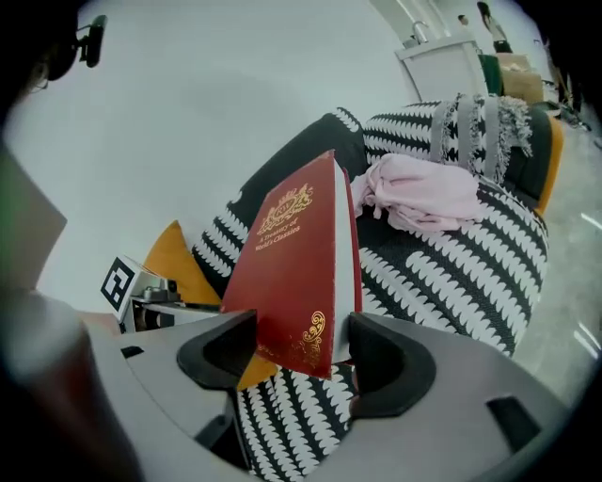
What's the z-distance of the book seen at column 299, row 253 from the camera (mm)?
103 mm.

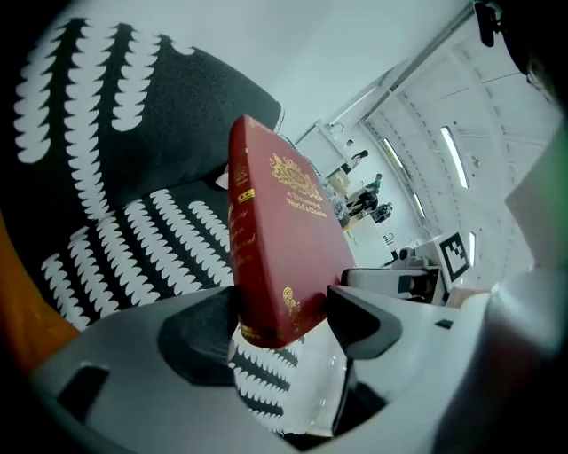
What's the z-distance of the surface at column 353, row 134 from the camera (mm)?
3995 mm.

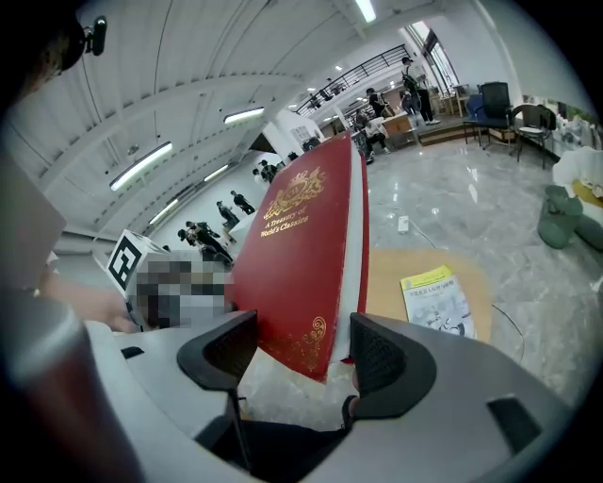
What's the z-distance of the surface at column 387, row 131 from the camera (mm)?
2379 mm.

